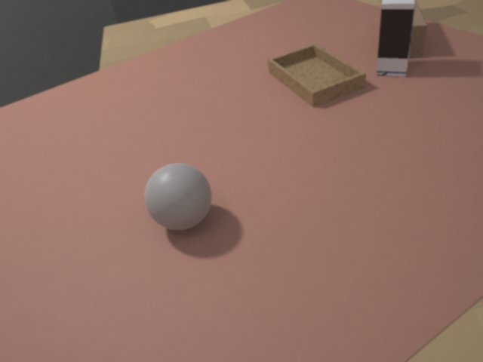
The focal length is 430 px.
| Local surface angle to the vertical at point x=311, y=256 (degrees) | 90° |
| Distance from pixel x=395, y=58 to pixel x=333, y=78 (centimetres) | 5.1 cm |
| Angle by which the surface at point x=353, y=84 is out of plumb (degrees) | 0° |
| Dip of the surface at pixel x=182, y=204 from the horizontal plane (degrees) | 63° |
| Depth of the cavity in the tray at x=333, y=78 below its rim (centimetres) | 1.0 cm |
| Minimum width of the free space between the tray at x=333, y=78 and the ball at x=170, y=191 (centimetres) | 12.8 cm |
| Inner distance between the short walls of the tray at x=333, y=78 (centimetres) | 7.1 cm |
